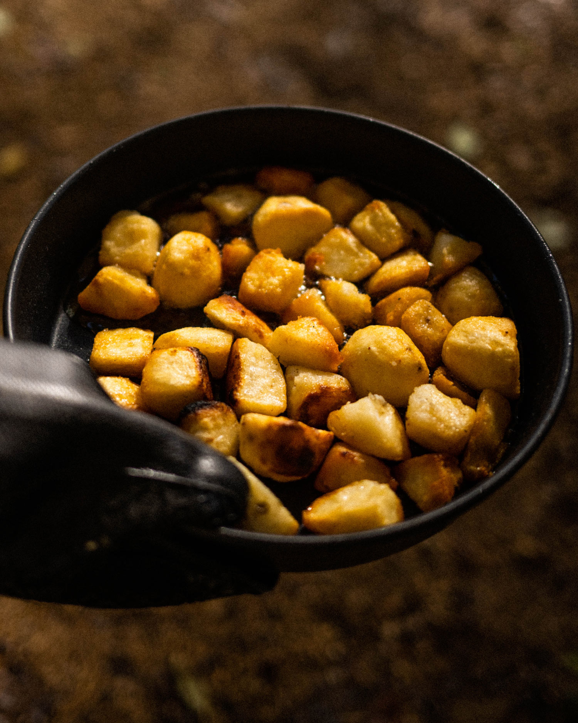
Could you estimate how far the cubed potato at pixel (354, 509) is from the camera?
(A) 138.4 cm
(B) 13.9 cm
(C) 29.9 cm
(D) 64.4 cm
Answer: C
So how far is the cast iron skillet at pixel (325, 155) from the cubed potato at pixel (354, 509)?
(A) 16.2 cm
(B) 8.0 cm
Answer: A
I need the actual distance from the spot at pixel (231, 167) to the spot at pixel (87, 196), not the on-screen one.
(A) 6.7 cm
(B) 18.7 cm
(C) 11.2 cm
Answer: A
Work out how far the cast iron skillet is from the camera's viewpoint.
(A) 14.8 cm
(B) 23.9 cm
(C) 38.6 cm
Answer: C
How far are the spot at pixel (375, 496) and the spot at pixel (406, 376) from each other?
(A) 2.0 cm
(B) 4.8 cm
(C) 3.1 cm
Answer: B
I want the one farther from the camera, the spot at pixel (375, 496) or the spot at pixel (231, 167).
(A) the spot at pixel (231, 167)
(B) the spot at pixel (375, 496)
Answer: A
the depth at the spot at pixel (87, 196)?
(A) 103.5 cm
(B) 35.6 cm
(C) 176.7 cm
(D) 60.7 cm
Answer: B
